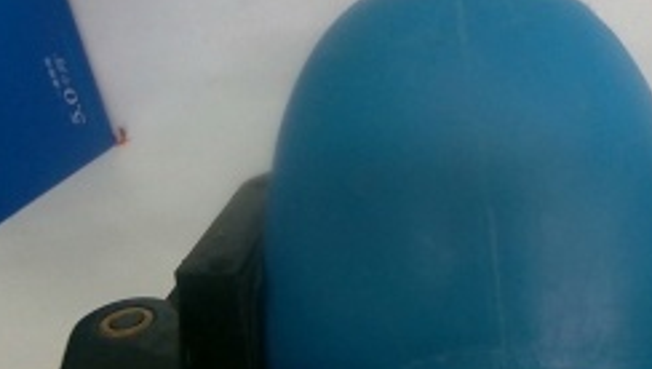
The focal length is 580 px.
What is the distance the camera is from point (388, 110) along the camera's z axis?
0.244ft

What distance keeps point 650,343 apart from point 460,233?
2.6 centimetres

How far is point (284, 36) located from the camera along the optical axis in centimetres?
29.5

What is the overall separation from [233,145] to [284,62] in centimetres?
5.3

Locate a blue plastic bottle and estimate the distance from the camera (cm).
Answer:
[484, 209], 6.8 cm

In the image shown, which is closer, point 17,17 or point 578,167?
point 578,167

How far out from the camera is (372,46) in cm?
8.1

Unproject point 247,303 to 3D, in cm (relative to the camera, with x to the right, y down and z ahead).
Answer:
(-1.0, 1.5, 7.7)

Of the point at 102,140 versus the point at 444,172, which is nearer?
the point at 444,172

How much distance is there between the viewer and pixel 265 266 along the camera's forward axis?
81 mm

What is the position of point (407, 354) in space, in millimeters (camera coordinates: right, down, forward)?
(9, 19, 66)

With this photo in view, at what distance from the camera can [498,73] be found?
2.89 inches

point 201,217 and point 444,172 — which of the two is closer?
point 444,172

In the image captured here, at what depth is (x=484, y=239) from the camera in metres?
0.067

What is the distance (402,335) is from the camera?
0.067 m

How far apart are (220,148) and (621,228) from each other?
0.270m

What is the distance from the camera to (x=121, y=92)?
1.027ft

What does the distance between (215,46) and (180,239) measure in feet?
0.369
